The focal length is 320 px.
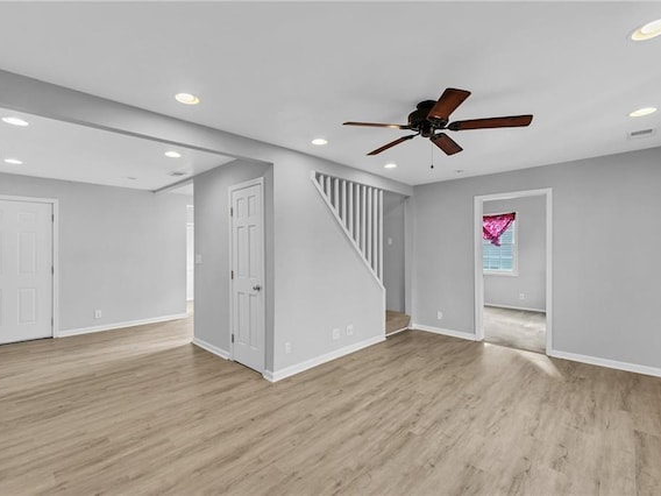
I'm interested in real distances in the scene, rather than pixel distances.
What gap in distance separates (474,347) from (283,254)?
3088 millimetres

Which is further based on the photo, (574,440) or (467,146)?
(467,146)

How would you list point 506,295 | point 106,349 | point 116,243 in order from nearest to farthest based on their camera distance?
point 106,349 → point 116,243 → point 506,295

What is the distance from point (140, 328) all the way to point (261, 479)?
180 inches

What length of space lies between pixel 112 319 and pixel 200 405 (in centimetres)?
371

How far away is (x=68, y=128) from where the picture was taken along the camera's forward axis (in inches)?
113

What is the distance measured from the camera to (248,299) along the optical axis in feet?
12.2

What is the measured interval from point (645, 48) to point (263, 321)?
11.7 feet

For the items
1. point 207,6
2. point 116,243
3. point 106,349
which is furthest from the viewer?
point 116,243

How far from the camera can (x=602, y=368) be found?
12.5 feet

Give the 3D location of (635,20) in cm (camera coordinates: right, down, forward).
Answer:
(148, -110, 157)

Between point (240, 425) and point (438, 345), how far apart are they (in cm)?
313

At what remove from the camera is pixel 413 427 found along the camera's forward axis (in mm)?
2518

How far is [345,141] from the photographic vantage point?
3278 millimetres

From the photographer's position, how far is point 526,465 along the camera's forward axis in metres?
2.10

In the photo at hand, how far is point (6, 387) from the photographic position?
318cm

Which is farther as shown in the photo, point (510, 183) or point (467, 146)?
point (510, 183)

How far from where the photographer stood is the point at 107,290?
5.40 metres

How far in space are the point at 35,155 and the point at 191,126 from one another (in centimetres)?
246

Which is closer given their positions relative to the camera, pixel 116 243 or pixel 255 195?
pixel 255 195

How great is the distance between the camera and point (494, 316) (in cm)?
664

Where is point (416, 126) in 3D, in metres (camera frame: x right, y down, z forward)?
(0.63, -0.90, 2.38)

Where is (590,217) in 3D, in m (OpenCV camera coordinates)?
(3.20, -0.38, 3.98)
